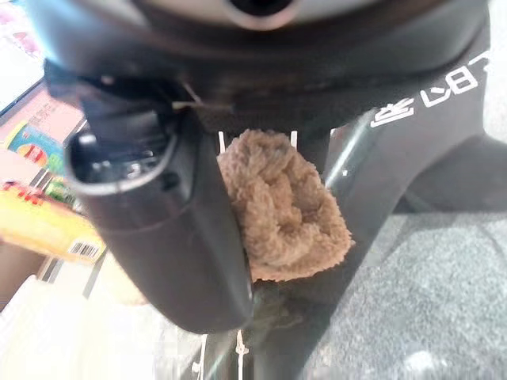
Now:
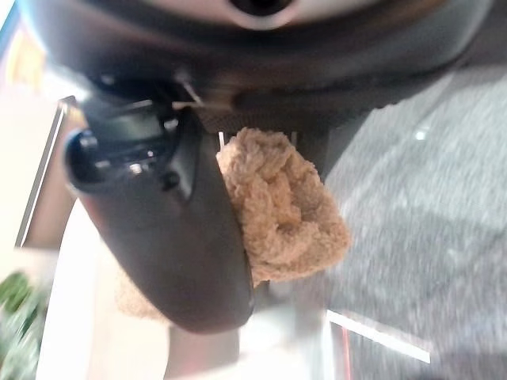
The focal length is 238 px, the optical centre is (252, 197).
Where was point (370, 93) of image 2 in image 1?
on the gripper
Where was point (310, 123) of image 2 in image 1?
on the gripper
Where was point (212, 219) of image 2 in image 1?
on the gripper
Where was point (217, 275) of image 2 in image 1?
on the gripper
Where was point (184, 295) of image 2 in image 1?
on the gripper
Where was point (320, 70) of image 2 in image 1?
on the gripper
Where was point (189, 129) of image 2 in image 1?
on the gripper
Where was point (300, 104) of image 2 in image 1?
on the gripper
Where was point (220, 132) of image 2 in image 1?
moved
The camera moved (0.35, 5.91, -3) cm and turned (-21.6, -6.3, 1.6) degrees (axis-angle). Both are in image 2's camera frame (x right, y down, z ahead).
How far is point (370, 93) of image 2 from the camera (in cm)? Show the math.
Match in image 1: it moves with the camera, so can't triangulate
Estimated depth ≈ 7.0 cm
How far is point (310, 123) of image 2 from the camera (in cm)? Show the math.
Match in image 1: it moves with the camera, so can't triangulate
Estimated depth ≈ 8.2 cm
